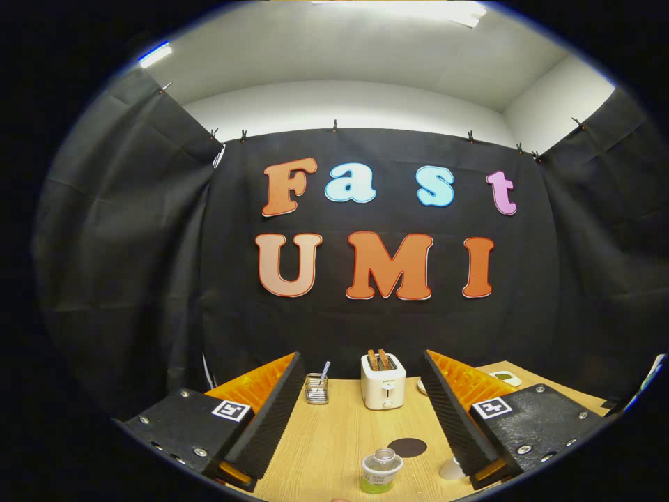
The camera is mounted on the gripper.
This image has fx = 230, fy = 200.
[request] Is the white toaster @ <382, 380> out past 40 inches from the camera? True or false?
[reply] false
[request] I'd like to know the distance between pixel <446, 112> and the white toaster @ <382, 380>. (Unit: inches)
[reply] 87.4 inches
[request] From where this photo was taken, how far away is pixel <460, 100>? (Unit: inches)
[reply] 62.0 inches
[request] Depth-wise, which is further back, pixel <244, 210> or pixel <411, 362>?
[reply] pixel <244, 210>
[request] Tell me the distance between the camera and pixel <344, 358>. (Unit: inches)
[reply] 33.5 inches
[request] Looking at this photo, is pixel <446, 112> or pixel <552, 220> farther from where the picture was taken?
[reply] pixel <446, 112>
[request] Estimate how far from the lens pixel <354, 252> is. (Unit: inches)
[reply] 36.9 inches
